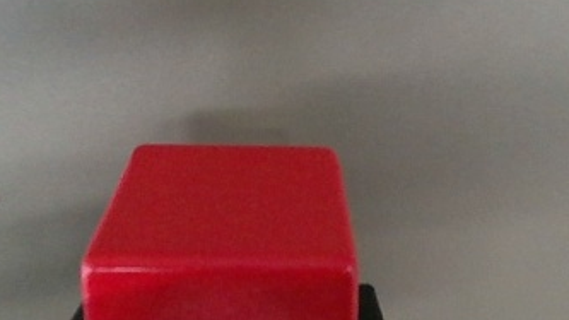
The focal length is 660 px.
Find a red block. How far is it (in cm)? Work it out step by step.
Position in the image: (221, 278)
Edges: (84, 307), (356, 307)
Size in pixels = 356 − 84 = 272 px
True size ≈ 5.1 cm
Distance = focal length × true size / size in pixels = 660 × 5.1 / 272 = 12.4 cm
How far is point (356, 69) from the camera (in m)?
0.20
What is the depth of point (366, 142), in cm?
20.9
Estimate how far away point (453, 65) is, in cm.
20.6
